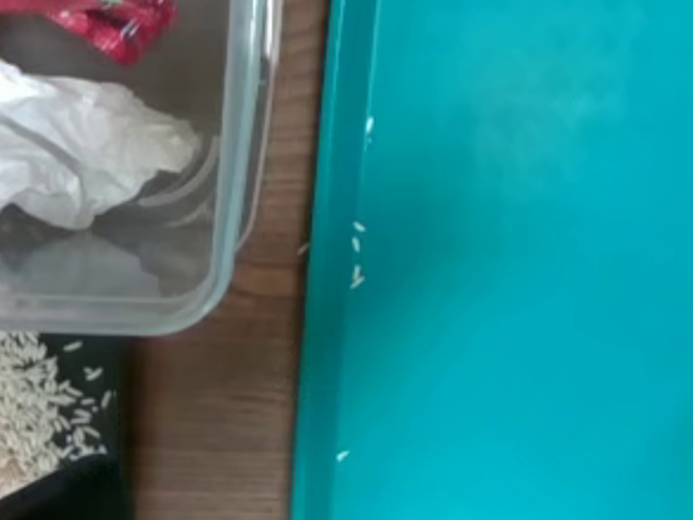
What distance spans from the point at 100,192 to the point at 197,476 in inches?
4.82

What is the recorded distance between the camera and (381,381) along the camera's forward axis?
1.064 ft

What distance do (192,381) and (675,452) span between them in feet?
0.69

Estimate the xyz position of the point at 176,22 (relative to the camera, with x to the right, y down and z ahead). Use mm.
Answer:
(-61, -87, 293)

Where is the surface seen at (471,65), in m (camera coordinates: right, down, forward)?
(0.049, -0.077, 0.298)

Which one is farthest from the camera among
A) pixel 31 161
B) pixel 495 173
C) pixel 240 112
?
pixel 495 173

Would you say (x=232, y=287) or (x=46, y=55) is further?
(x=232, y=287)

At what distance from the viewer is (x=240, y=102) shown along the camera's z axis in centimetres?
20.2

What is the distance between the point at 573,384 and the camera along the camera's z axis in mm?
322

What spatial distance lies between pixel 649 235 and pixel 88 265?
21.6cm

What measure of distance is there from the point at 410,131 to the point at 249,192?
2.59 inches

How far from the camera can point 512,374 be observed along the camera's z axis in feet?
1.06

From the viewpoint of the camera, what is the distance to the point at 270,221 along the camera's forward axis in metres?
0.31

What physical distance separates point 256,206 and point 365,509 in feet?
0.45

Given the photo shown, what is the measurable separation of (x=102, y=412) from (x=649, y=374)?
0.22 m

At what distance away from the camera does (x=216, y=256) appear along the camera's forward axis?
21.2cm

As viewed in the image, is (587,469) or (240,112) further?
(587,469)

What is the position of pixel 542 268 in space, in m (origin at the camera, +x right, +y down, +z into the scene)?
(0.081, 0.004, 0.313)

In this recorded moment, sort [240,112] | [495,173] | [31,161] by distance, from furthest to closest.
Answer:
[495,173] > [31,161] > [240,112]

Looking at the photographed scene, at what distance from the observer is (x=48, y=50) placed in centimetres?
29.3

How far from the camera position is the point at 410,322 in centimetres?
31.9

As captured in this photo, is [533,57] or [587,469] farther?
[587,469]

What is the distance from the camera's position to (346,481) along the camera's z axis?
13.12 inches
